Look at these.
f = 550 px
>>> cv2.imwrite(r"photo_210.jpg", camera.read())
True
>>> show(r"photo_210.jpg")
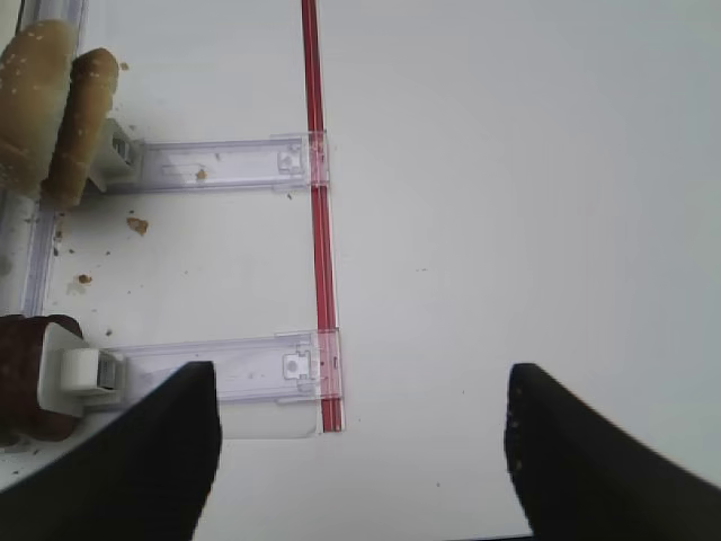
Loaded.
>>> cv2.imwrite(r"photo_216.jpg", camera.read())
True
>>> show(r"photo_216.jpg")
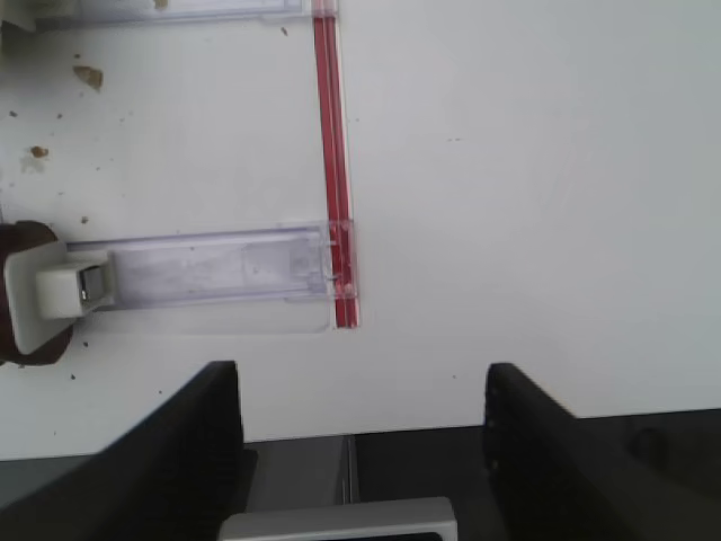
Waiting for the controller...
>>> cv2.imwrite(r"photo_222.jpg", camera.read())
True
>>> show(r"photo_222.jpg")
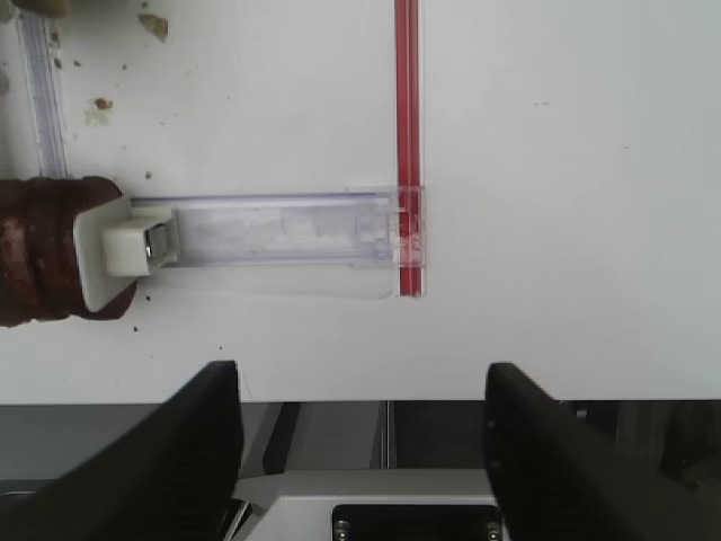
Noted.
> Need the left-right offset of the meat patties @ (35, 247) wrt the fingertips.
It's 4.9 inches left.
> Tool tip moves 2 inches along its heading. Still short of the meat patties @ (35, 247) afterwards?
Yes.
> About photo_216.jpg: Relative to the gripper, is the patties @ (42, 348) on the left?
Yes.
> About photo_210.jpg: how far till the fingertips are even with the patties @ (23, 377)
4.3 inches or so.
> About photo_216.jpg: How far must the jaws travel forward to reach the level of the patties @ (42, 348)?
4.1 inches forward.
